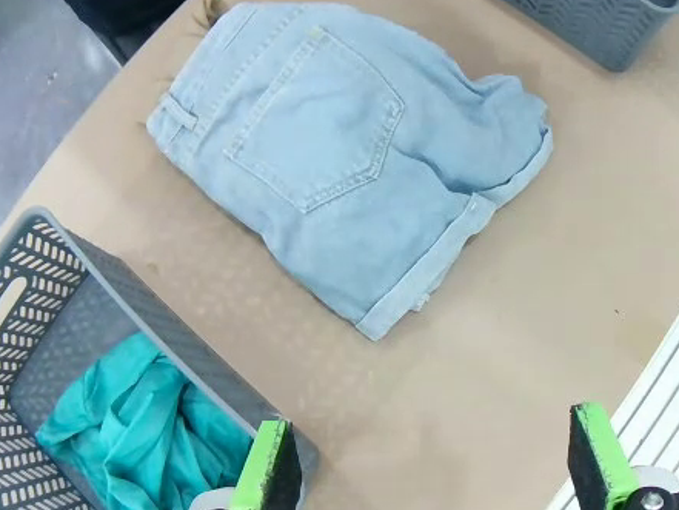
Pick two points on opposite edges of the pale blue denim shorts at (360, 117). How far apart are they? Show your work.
Physical span ≈ 20.7 cm
Opposite edges: (260, 233), (426, 41)
Span in pixels = √((426 − 260)² + (233 − 41)²) = 254 px
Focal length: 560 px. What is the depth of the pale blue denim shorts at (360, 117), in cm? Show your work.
Distance = focal length × physical span / span in pixels = 560 × 20.7 / 254 = 45.6 cm
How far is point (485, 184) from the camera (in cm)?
45.0
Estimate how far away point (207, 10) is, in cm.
48.1
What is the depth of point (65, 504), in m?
0.390
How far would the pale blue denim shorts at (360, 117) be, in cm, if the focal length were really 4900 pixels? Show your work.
Distance = focal length × physical span / span in pixels = 4900 × 20.7 / 254 = 399.3 cm
